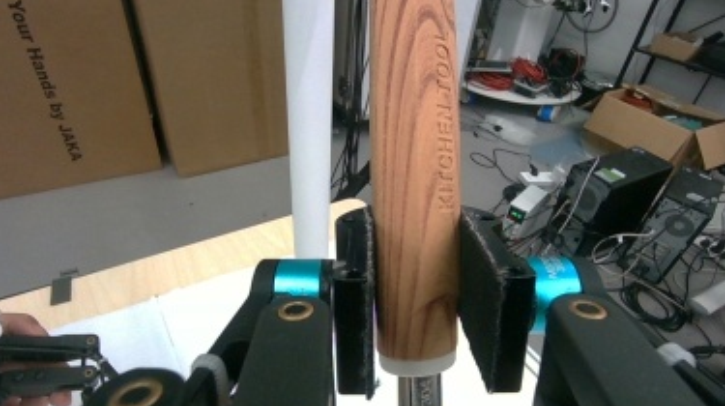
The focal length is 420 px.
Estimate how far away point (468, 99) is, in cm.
284.5
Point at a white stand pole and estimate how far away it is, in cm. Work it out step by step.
Position in the image: (308, 120)
Edge pixels: (289, 127), (331, 127)
Size in pixels = 331 - 289 = 42 px
Actual size ≈ 1.8 cm
Depth = focal length × actual size / size in pixels = 420 × 1.8 / 42 = 18.0 cm
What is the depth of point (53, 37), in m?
1.382
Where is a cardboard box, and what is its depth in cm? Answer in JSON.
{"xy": [43, 87], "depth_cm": 144.7}
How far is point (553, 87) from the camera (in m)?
2.739
